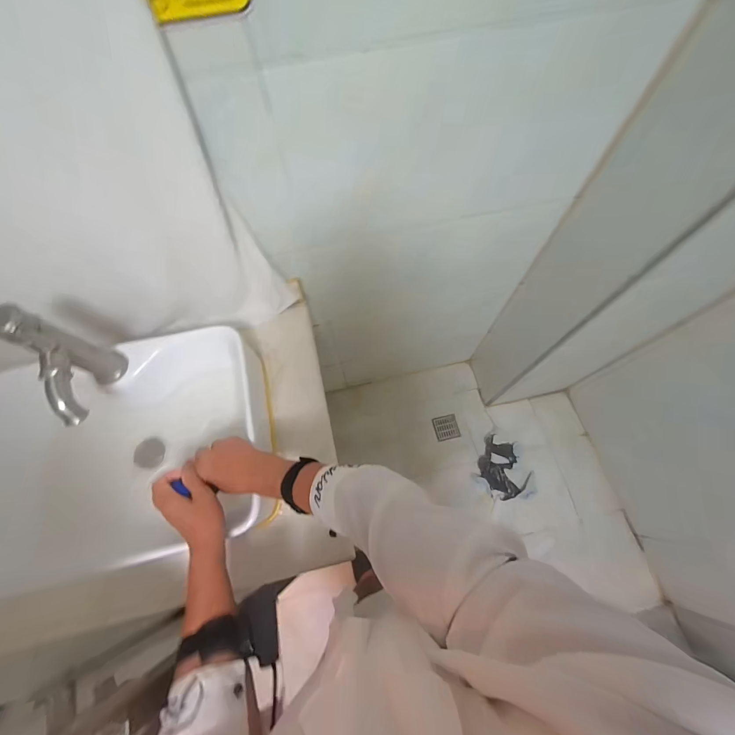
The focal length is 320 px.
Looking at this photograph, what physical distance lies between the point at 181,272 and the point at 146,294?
0.089 m

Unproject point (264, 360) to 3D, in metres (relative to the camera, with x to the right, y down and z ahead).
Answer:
(-0.230, -0.015, 0.720)

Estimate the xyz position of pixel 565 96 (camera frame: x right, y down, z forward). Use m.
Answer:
(0.493, -0.677, 0.804)

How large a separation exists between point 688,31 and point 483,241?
2.268ft

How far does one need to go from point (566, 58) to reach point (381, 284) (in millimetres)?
811

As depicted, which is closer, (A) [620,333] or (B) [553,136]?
(B) [553,136]

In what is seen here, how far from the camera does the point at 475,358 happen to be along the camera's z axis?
1.383m

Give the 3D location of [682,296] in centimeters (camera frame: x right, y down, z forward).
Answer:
(89.1, -20.1, 91.0)

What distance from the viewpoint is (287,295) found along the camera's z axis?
0.724 meters

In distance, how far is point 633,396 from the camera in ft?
3.764

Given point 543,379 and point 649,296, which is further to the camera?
point 543,379

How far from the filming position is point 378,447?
4.581ft

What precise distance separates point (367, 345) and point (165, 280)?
915 millimetres

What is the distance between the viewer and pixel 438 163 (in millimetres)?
1035

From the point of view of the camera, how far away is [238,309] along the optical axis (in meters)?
0.726

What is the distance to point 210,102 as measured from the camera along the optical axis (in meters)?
0.413

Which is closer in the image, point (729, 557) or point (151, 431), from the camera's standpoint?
point (151, 431)

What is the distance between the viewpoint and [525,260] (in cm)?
106.0

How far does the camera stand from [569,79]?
78.2 cm

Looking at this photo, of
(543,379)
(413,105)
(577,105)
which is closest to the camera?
(577,105)

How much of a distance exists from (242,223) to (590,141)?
0.859 metres

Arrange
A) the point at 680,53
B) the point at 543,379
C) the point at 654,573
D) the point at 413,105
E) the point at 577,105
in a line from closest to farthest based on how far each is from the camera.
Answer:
the point at 680,53 < the point at 577,105 < the point at 413,105 < the point at 654,573 < the point at 543,379

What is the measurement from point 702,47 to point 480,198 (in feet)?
2.138
